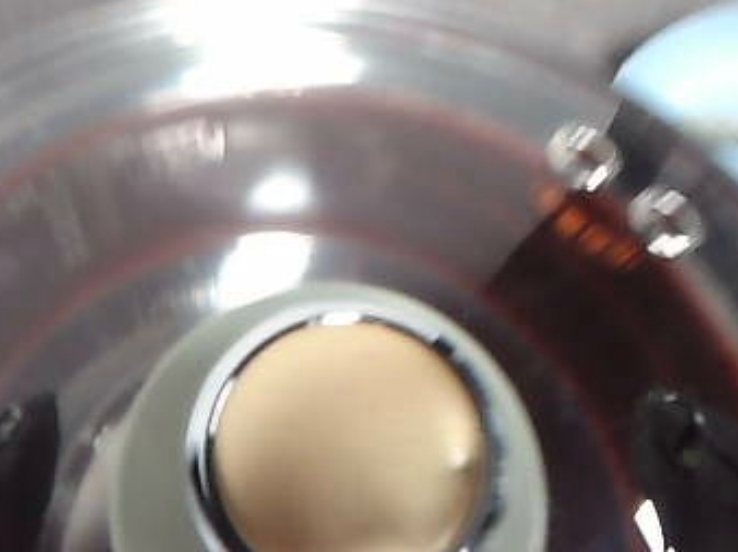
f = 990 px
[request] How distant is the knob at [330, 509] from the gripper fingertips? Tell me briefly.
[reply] The knob at [330, 509] lies roughly 0.014 metres from the fingertips.
